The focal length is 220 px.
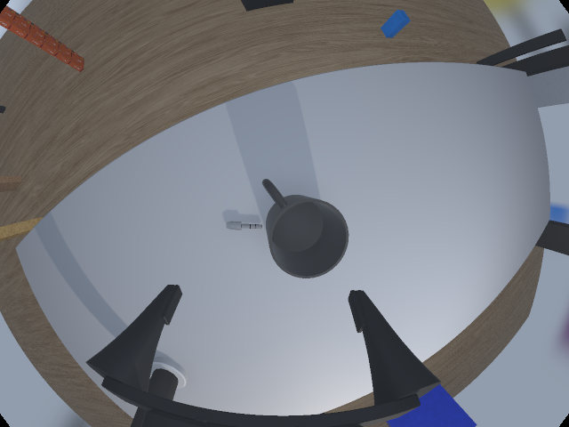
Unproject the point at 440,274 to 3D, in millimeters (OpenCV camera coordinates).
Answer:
(344, 134, 378)

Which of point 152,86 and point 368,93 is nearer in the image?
point 368,93

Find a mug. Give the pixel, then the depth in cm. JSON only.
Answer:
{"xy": [305, 234], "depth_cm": 32.1}

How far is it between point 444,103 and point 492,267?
19.32 inches

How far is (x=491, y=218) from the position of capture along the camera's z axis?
0.39m

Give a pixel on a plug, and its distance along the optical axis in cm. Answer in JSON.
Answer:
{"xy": [241, 225], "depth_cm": 30.3}

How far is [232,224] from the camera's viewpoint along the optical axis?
29.8 cm

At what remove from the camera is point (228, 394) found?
0.36 metres

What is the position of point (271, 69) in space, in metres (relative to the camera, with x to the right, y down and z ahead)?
(-0.074, -0.829, 1.059)

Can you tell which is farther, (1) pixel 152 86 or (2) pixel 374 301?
(1) pixel 152 86

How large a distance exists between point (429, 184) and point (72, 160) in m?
1.87

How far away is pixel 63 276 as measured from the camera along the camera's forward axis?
0.28 m

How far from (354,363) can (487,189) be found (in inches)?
20.89

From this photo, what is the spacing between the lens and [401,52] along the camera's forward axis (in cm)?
112.5

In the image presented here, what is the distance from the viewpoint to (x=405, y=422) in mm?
1226

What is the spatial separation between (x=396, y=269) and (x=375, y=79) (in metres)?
0.35

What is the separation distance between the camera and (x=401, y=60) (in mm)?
1134

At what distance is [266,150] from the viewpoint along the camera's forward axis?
0.989ft

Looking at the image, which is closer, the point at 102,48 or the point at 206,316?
the point at 206,316
